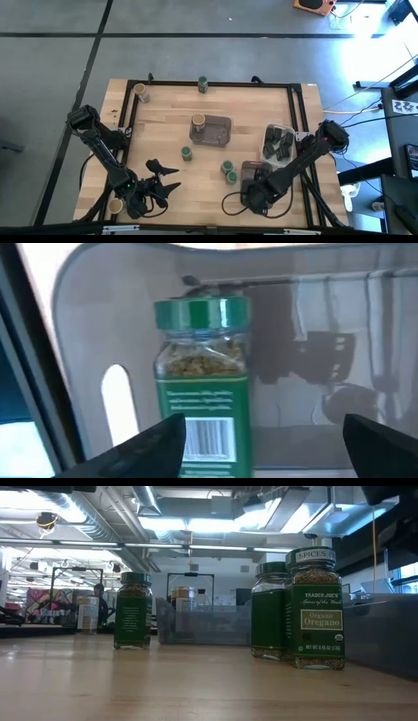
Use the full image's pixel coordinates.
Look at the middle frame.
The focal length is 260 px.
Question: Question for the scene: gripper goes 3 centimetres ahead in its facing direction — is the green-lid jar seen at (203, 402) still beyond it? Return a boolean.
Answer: False

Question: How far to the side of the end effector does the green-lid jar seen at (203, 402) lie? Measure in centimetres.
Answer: Left by 2.8 centimetres.

